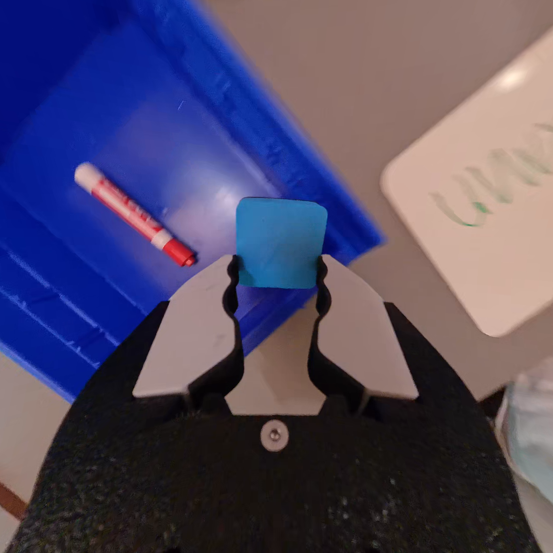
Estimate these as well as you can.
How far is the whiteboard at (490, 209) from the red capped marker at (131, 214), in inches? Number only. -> 13.7
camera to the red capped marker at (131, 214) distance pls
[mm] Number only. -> 207
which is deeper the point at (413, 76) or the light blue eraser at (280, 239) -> point at (413, 76)
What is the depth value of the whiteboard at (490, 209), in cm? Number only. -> 23.5
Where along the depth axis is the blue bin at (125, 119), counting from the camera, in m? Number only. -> 0.208
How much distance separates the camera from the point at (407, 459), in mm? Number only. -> 46
